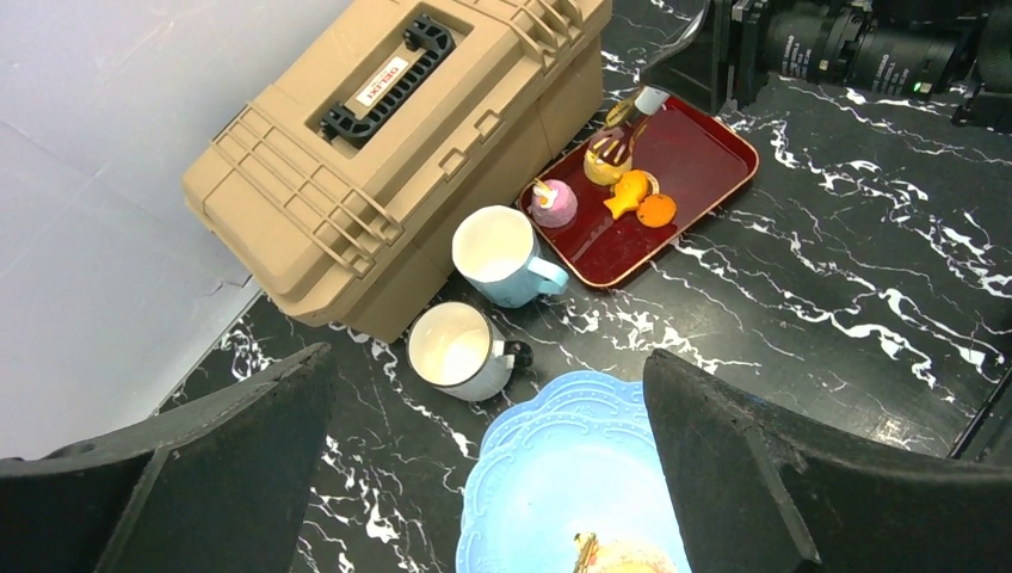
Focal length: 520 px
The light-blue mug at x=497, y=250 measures 75mm across.
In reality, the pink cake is 53mm wide.
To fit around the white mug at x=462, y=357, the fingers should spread 79mm.
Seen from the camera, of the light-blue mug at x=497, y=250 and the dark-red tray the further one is the dark-red tray.
